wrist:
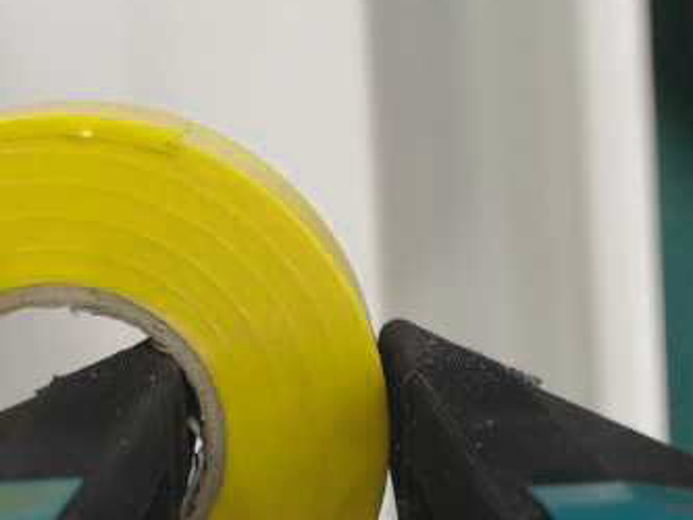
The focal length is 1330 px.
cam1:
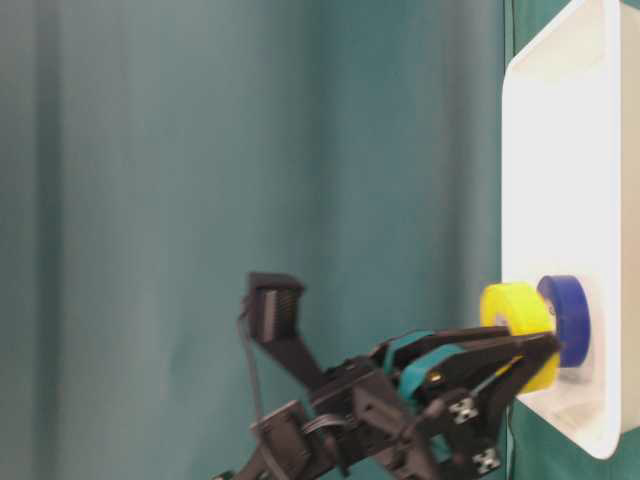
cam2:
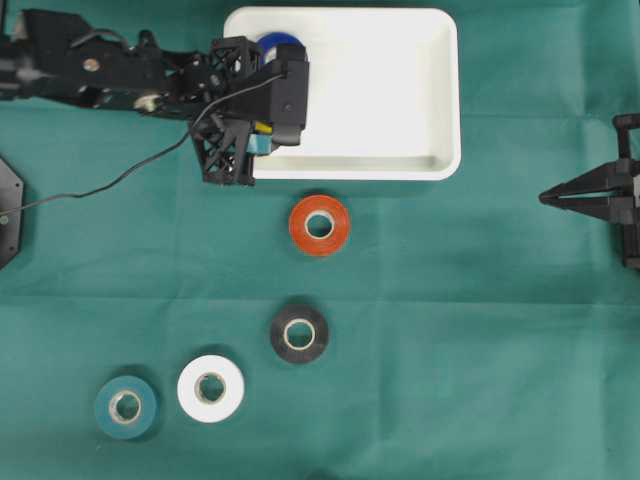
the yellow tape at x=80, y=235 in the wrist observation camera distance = 5.4 inches
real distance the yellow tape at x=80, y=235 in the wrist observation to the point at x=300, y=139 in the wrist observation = 3.9 inches
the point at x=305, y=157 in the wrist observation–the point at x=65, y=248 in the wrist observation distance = 3.9 inches
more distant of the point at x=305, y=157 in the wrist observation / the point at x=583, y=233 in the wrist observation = the point at x=305, y=157 in the wrist observation
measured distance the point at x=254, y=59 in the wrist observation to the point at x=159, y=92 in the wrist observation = 0.7 inches
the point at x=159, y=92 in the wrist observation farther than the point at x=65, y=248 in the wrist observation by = 3.8 inches
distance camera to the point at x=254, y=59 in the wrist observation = 9.1 inches
